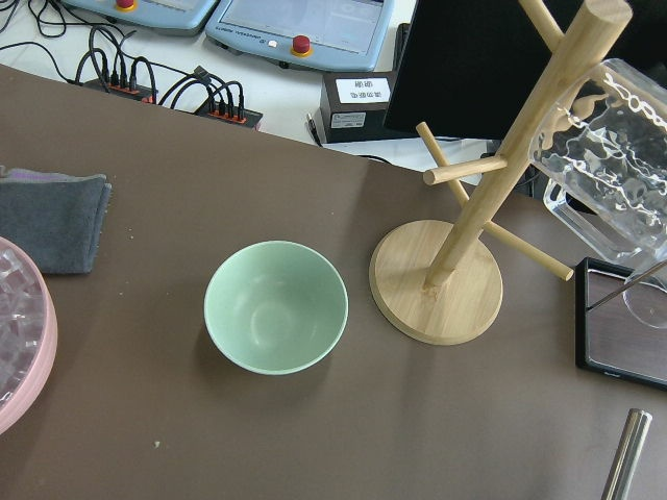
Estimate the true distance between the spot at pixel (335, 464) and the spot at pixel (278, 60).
25.1 in

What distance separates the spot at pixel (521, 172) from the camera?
14.0 in

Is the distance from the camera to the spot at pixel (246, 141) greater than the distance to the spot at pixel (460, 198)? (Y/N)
Y

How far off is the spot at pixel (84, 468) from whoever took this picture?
16.6 in

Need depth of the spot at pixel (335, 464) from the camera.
17.5 in

